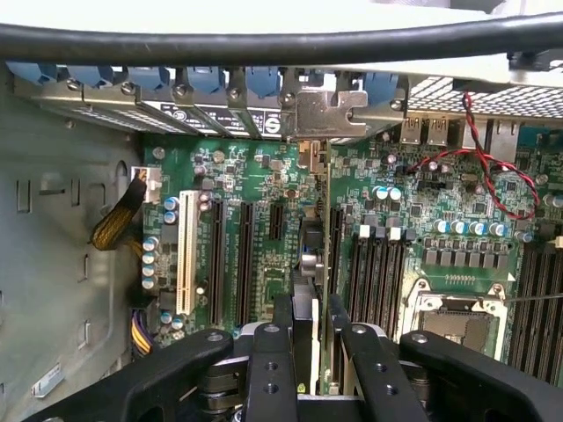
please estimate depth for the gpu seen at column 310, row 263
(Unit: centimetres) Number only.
15.2
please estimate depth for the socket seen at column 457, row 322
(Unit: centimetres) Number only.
25.1
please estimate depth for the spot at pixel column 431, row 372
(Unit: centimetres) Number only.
9.8
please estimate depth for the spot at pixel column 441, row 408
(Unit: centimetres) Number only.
9.7
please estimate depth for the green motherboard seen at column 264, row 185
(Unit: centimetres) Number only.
24.4
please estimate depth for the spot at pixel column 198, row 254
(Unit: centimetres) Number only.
24.8
